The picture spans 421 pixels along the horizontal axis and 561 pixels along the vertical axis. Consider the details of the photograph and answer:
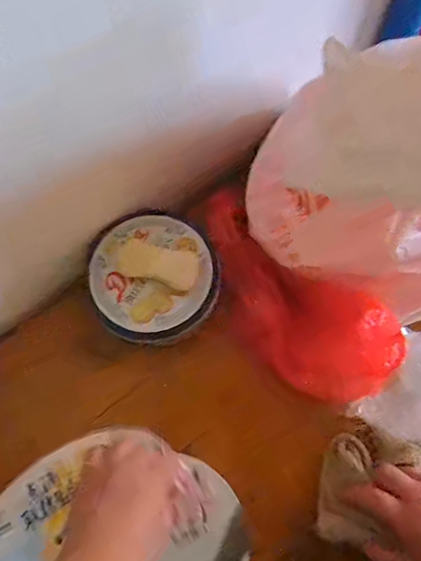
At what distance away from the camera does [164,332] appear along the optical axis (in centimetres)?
46.8

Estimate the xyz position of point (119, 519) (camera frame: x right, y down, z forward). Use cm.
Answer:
(-7.7, 20.1, 37.1)

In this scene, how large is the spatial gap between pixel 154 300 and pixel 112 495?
19.0 cm

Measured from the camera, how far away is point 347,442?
469mm

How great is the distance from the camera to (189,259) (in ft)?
1.574

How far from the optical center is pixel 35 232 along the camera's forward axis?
495mm

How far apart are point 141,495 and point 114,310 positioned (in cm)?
18.3

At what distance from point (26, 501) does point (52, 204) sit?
1.063 feet

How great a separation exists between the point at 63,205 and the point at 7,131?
95mm

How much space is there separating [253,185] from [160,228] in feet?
0.386

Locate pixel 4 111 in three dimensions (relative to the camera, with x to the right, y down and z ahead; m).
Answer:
(-0.217, -0.178, 0.465)

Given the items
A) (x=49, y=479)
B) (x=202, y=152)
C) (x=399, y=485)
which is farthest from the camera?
(x=202, y=152)

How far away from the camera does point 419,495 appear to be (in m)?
0.412

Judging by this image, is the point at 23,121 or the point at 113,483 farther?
the point at 23,121

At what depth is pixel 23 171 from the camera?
0.488 m

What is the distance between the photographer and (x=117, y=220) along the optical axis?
1.757 ft

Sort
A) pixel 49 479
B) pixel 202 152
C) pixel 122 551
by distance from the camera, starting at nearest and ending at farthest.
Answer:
pixel 122 551
pixel 49 479
pixel 202 152

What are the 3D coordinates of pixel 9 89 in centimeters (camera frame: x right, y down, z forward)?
(-21.3, -20.3, 46.7)

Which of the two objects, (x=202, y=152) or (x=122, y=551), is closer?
(x=122, y=551)

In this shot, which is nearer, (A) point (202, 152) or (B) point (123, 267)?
(B) point (123, 267)

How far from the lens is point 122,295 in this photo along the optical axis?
0.475 meters

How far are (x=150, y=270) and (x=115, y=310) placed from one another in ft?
0.188

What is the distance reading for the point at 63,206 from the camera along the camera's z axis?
513 millimetres
